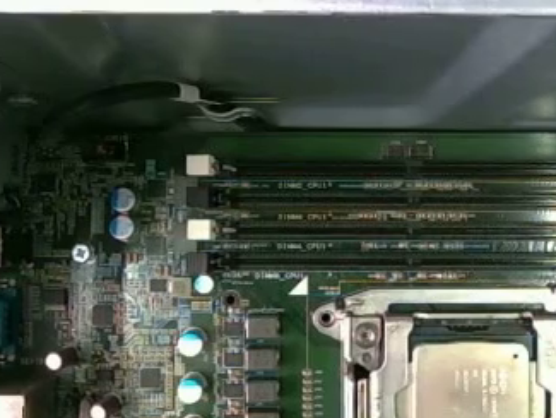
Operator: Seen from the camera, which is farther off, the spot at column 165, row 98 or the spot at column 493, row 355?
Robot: spot at column 493, row 355
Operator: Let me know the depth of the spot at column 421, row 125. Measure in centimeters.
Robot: 22.0
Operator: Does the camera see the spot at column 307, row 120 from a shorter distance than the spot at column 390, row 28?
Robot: No.
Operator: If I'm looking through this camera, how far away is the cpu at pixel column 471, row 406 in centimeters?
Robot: 21.8
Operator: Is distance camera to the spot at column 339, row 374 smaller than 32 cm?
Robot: Yes.
